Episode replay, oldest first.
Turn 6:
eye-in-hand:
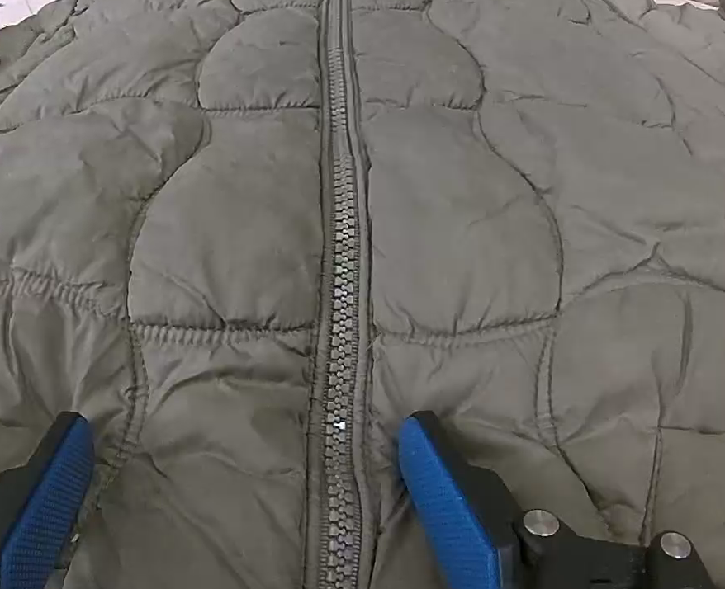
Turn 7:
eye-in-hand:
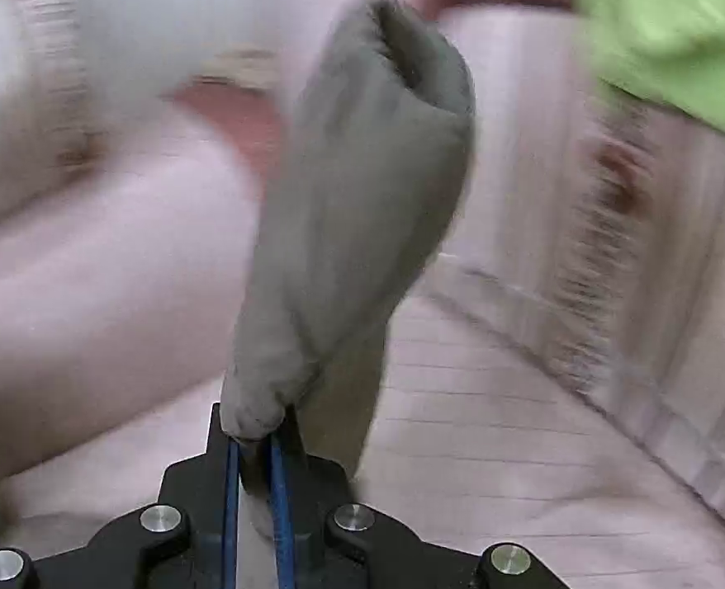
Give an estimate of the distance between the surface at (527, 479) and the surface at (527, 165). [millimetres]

About 269 millimeters.

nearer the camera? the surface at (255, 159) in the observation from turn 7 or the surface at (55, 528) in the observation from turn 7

The surface at (55, 528) in the observation from turn 7.

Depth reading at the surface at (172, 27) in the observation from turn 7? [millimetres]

About 572 millimeters.

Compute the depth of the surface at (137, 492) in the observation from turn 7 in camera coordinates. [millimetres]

About 410 millimeters.

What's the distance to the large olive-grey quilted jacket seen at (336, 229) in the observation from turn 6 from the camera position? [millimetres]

About 137 millimeters.

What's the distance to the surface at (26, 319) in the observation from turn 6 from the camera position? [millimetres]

About 113 millimeters.

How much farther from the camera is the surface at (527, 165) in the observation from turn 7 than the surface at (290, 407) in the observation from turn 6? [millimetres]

324 millimeters.

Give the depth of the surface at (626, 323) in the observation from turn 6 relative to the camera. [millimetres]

About 116 millimeters.

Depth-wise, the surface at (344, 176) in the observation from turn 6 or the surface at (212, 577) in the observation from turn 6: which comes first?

The surface at (212, 577) in the observation from turn 6.

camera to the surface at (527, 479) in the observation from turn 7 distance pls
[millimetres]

About 401 millimeters.

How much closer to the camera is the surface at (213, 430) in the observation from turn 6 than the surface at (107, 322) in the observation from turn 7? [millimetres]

332 millimeters.

